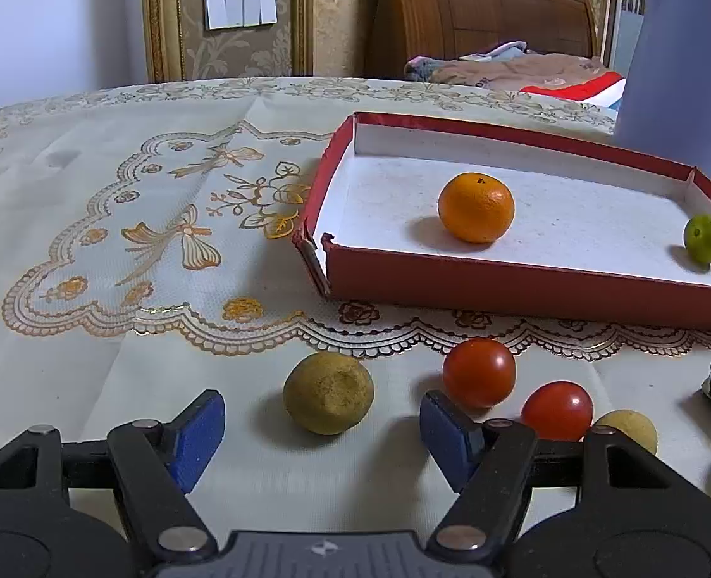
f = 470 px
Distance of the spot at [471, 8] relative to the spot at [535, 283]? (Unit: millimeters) 1429 mm
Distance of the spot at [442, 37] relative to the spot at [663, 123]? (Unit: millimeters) 983 mm
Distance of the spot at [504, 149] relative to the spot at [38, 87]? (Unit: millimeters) 819 mm
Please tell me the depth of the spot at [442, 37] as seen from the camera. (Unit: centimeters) 120.5 cm
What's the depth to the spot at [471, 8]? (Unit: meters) 1.282 m
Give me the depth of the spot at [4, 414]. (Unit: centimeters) 14.5 cm
